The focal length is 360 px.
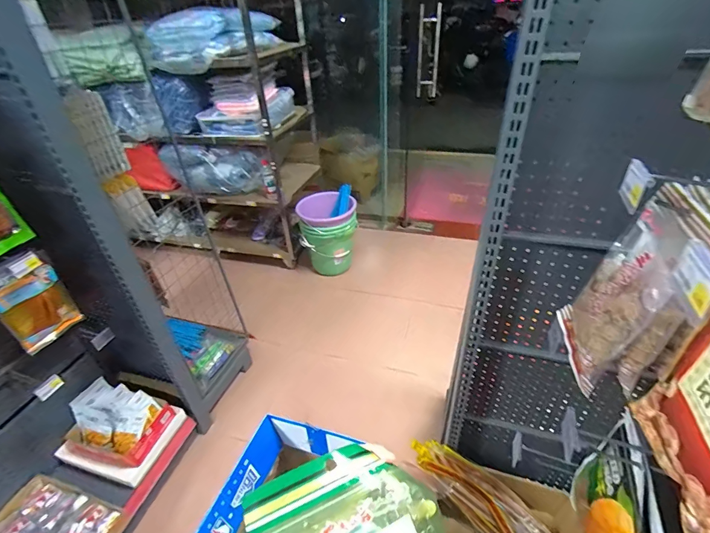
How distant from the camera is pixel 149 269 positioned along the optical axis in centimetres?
115.3

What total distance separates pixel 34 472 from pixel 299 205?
154.7cm

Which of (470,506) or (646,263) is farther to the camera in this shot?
(470,506)

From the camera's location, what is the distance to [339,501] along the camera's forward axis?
1.013ft

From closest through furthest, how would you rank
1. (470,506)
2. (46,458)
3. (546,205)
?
(546,205) → (470,506) → (46,458)

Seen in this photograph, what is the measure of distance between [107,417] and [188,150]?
1.31 meters

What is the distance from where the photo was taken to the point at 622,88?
532 millimetres

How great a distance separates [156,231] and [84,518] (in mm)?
1689

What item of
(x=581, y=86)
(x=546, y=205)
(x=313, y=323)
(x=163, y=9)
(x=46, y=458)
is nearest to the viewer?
(x=581, y=86)

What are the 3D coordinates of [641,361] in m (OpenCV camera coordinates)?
(0.379, 0.126, 0.479)

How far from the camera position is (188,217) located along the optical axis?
242.2 cm

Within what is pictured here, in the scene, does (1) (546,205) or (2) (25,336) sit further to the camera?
(2) (25,336)

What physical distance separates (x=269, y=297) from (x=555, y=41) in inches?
62.44

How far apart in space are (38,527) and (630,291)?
5.312ft

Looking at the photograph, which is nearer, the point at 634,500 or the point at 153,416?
the point at 634,500

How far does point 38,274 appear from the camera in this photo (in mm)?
1011

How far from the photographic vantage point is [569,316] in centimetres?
60.8

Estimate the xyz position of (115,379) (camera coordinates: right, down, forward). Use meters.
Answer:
(-0.906, 0.427, 1.366)

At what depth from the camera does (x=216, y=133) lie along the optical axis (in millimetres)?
1838

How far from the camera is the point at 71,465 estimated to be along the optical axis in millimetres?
1222

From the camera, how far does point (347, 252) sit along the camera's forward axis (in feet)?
6.81

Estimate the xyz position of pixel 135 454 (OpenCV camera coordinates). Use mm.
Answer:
(-747, 640, 1232)

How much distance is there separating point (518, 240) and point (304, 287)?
4.536ft
